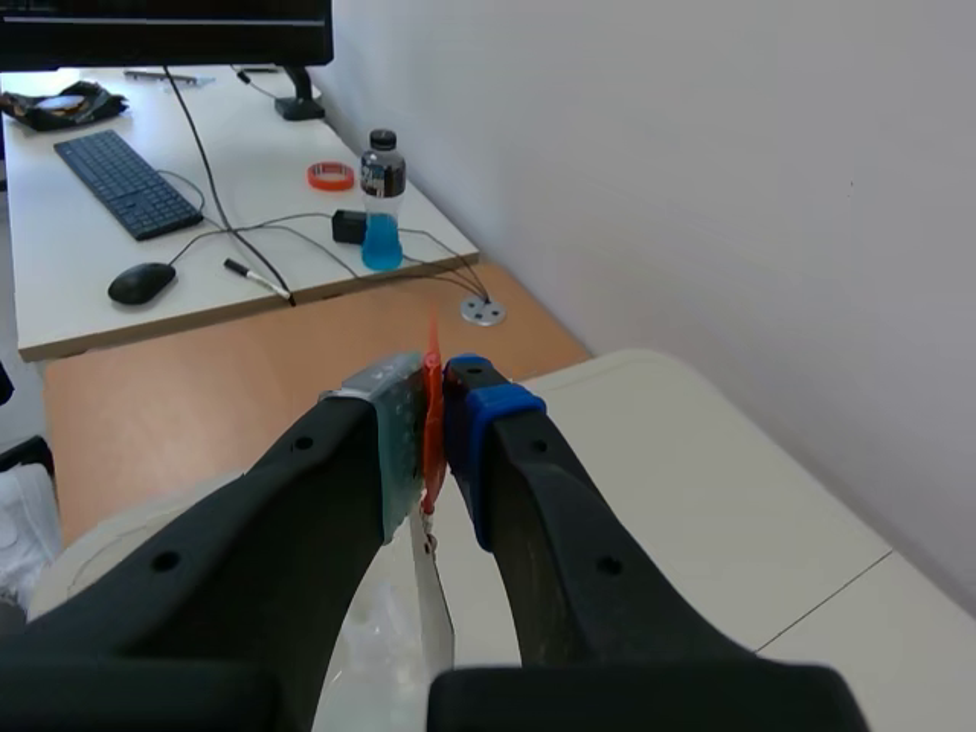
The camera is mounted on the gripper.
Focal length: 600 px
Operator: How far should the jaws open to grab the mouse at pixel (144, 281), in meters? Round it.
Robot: ~0.05 m
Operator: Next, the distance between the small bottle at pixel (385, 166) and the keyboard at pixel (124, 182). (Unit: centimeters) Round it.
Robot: ~55 cm
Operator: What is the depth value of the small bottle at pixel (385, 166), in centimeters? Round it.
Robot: ~89 cm
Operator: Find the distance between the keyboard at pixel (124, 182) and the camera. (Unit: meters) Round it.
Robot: ~1.08 m
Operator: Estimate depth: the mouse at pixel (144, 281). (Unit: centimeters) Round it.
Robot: ~87 cm
